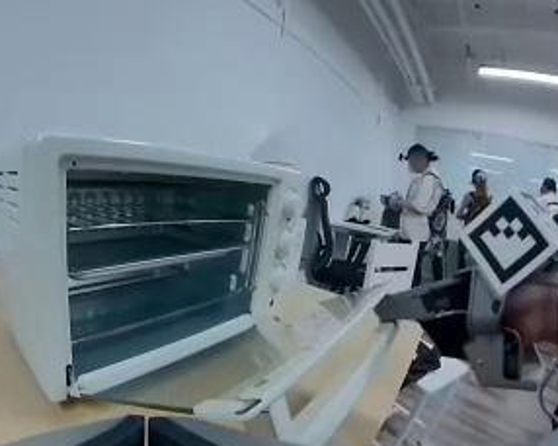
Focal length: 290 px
which is deeper the oven near (x=145, y=261) or the spot at (x=346, y=265)
Return JSON. Answer: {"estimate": "spot at (x=346, y=265)"}
Work out how far the spot at (x=8, y=337) is from the spot at (x=303, y=314). (Unit: millimeters) Return JSON. Answer: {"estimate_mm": 554}
Say the depth of the spot at (x=8, y=337). (Unit: millimeters) Return JSON. Answer: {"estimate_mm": 276}
the depth at the spot at (x=139, y=12) in millimeters? Return JSON. Answer: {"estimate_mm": 1125}
